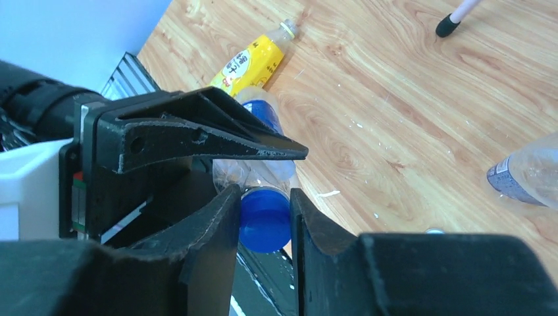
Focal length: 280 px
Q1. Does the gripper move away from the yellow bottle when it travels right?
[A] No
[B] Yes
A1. [B] Yes

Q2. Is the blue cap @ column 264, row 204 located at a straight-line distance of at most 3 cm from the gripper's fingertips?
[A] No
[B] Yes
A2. [B] Yes

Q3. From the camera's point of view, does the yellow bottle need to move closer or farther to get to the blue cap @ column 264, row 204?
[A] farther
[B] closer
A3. [B] closer

